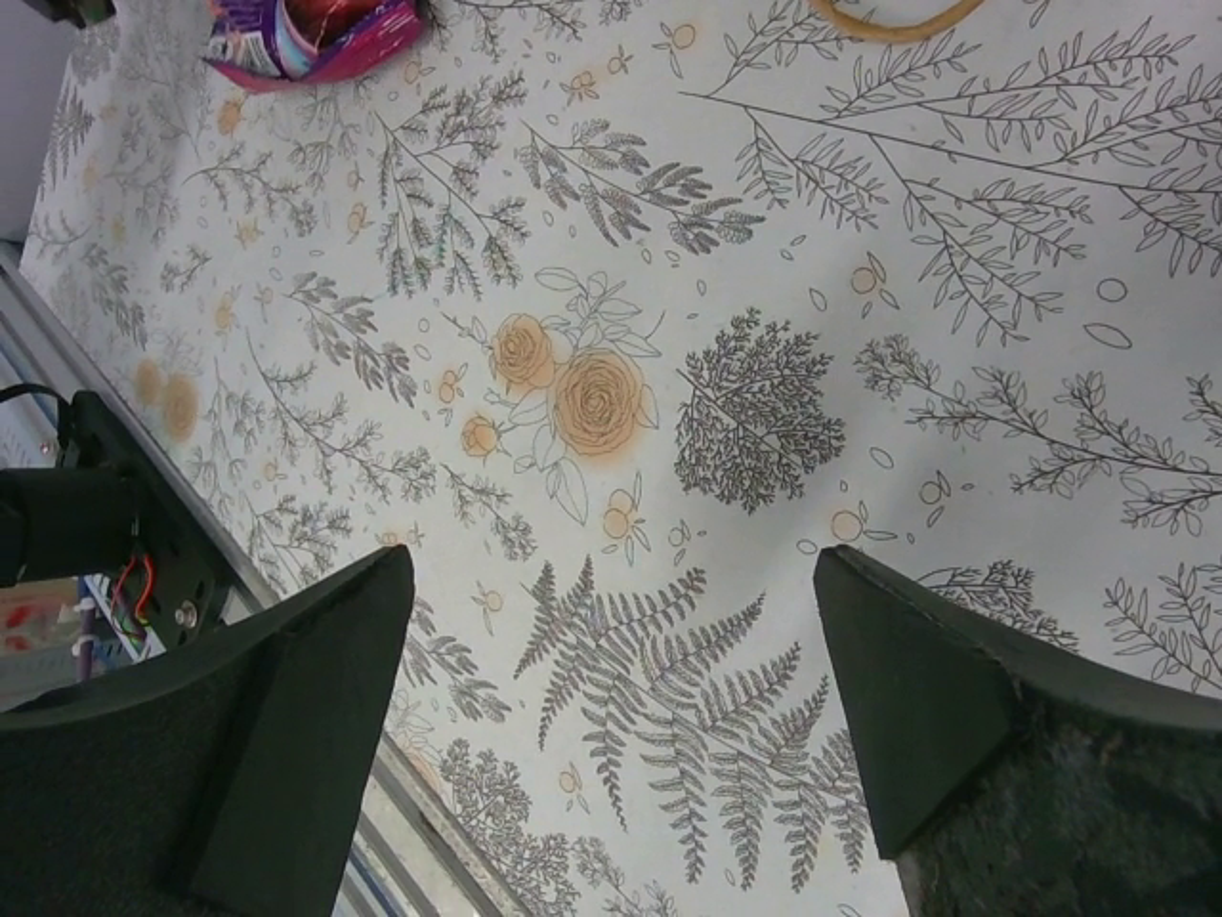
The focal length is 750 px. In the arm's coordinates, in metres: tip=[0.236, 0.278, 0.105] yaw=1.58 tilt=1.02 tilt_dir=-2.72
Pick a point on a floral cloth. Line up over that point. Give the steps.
Floral cloth: at (617, 306)
Spot straight below the gripper: (793, 532)
Error right in the image ≈ -0.063 m
Error up in the image ≈ 0.078 m
Image right, in the arm's axes = (cos(yaw), sin(yaw)) = (cos(1.58), sin(1.58)) = (-0.009, 1.000)
Image up, in the arm's axes = (-sin(yaw), cos(yaw)) = (-1.000, -0.009)
Move = error right × image right + error up × image up = -0.063 × (-0.009, 1.000) + 0.078 × (-1.000, -0.009) = (-0.077, -0.064) m
Goal = tip + move = (0.236, 0.278) + (-0.077, -0.064) = (0.159, 0.214) m
Length of the move = √((-0.077)² + (-0.064)²) = 0.100 m
Lined up before moving (within 0.02 m)? 0.100 ≥ 0.02, so no
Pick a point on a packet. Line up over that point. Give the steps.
Packet: at (270, 46)
Spot straight below the gripper: (793, 532)
Error right in the image ≈ -0.219 m
Error up in the image ≈ 0.205 m
Image right, in the arm's axes = (cos(yaw), sin(yaw)) = (cos(1.58), sin(1.58)) = (-0.009, 1.000)
Image up, in the arm's axes = (-sin(yaw), cos(yaw)) = (-1.000, -0.009)
Move = error right × image right + error up × image up = -0.219 × (-0.009, 1.000) + 0.205 × (-1.000, -0.009) = (-0.203, -0.221) m
Goal = tip + move = (0.236, 0.278) + (-0.203, -0.221) = (0.033, 0.057) m
Length of the move = √((-0.203)² + (-0.221)²) = 0.300 m
Lined up before moving (within 0.02 m)? 0.300 ≥ 0.02, so no
